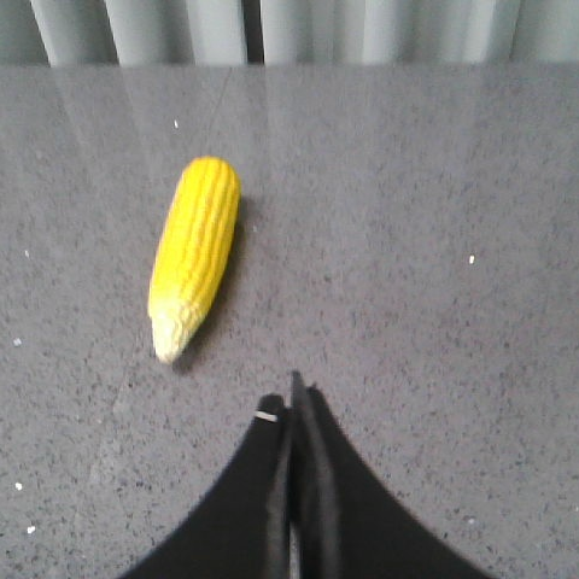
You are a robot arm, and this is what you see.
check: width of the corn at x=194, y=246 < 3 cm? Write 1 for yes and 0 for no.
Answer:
0
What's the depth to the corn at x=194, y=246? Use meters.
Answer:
0.390 m
